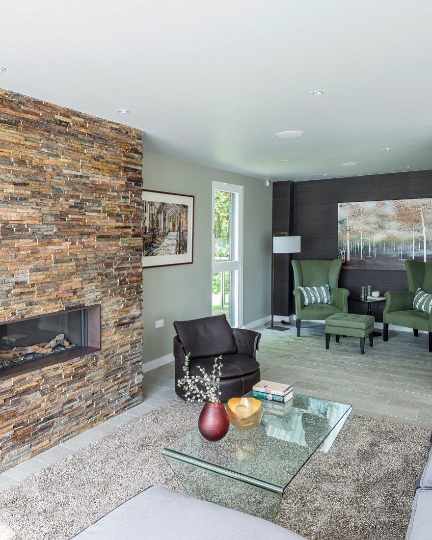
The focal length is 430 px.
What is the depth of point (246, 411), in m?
2.793
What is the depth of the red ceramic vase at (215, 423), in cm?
249.4
